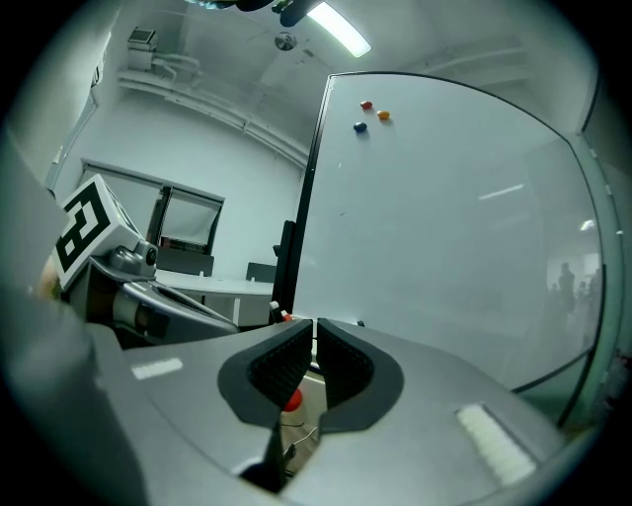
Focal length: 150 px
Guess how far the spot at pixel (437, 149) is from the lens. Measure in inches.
8.8 in
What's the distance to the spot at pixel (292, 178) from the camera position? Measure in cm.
236.2 cm
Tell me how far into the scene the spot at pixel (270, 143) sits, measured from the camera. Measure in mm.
1846 mm
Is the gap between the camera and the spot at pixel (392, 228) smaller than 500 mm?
Yes
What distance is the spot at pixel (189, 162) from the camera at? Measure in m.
1.392 m
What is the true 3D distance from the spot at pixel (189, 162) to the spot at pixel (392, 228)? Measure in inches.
92.8 in
